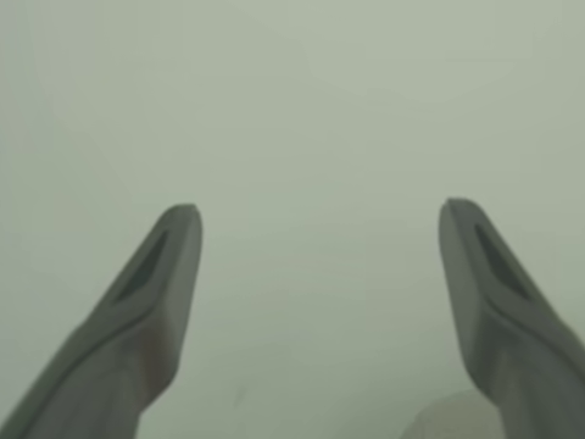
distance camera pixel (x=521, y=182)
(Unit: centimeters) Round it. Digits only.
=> 71
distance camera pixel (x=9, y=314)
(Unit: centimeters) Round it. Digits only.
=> 83
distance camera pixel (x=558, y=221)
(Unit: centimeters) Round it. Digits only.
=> 72
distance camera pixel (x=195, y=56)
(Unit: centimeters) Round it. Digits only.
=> 71
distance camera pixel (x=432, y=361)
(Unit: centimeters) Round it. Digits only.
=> 79
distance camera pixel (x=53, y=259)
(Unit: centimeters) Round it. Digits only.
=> 80
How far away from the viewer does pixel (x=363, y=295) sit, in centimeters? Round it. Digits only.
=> 77
